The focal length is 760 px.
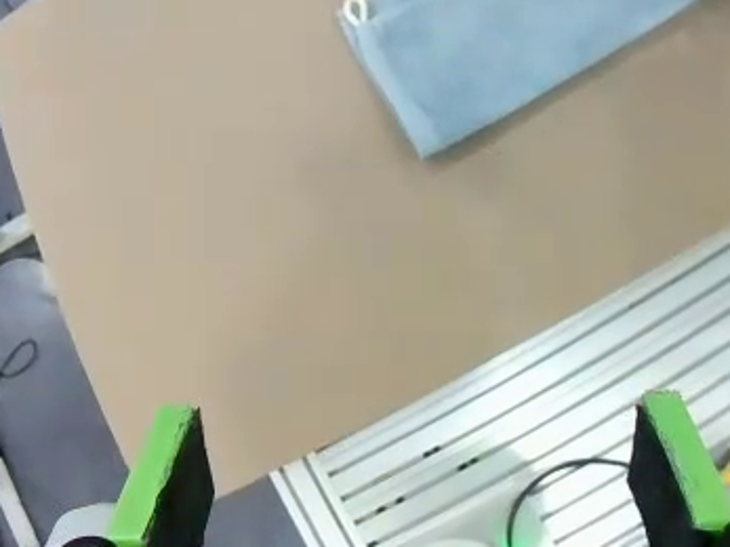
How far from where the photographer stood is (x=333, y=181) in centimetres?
71.0

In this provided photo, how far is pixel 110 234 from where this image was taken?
2.457 feet

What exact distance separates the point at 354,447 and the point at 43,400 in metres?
1.19

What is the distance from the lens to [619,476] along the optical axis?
2.489ft

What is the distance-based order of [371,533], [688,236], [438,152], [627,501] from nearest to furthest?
[688,236], [438,152], [627,501], [371,533]

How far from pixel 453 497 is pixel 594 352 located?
215 mm

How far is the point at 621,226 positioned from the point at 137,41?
1.741ft

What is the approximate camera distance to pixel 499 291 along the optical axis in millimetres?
670

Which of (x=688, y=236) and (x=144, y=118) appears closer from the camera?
(x=688, y=236)

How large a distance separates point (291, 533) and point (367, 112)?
3.760 feet

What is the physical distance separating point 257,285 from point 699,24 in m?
0.49

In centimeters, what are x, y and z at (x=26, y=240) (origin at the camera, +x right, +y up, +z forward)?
(-84.6, 6.8, 177.9)

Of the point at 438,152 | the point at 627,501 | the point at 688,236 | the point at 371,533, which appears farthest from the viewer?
the point at 371,533

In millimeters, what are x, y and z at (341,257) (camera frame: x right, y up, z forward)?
(-21, 14, 701)

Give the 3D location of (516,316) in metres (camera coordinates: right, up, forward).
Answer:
(0.133, -0.039, 0.664)

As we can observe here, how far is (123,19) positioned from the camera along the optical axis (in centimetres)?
77.7

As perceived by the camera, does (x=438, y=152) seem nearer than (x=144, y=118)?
Yes

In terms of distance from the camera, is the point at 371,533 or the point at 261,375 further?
the point at 371,533

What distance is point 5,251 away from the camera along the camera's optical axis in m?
1.78

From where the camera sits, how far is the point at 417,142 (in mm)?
696

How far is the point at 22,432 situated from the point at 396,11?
1483mm

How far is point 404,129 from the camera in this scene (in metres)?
0.70

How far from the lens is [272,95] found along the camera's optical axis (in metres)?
0.73
